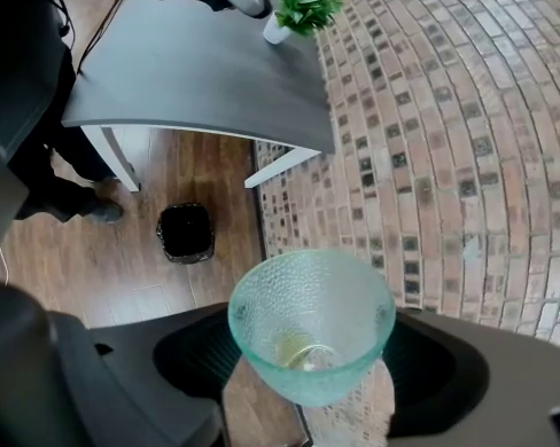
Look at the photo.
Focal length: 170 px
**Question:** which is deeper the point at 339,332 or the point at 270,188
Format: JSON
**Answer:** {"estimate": "point at 270,188"}

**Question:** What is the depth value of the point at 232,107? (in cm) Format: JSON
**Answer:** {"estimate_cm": 40.4}

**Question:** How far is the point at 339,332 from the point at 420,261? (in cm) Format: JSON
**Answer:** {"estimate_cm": 48.4}

